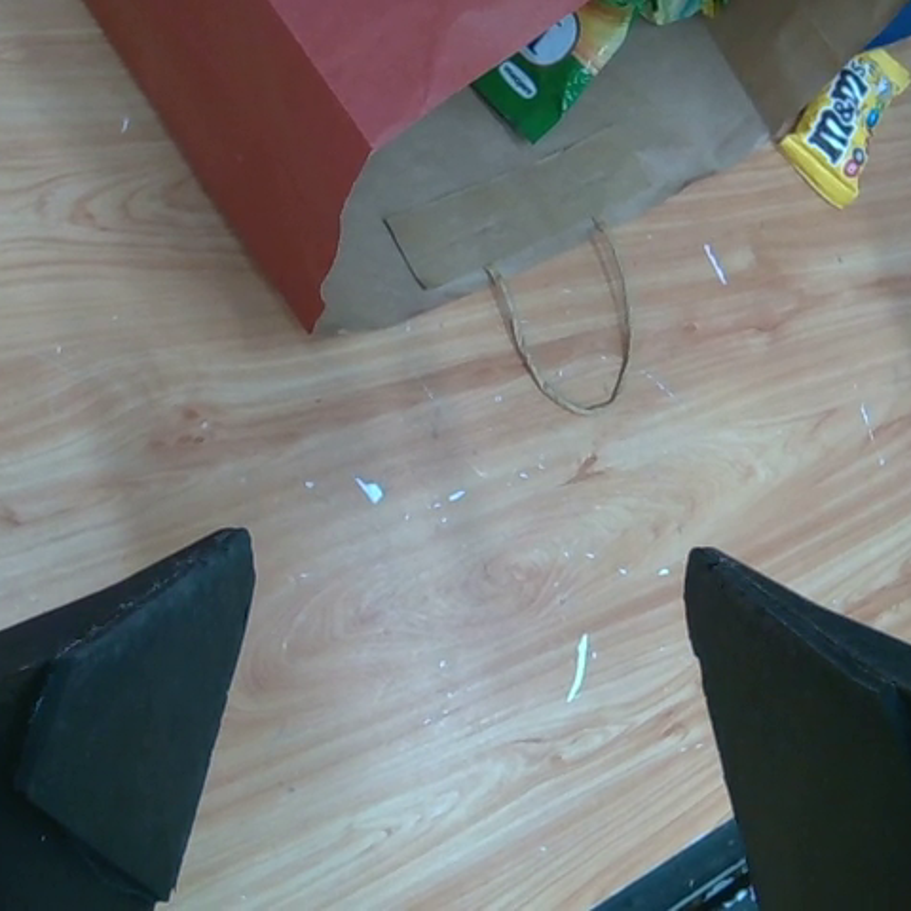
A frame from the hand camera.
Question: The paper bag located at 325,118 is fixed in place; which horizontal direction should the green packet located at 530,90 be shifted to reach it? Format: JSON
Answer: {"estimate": "left"}

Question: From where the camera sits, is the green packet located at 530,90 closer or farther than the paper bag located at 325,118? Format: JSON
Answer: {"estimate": "farther"}

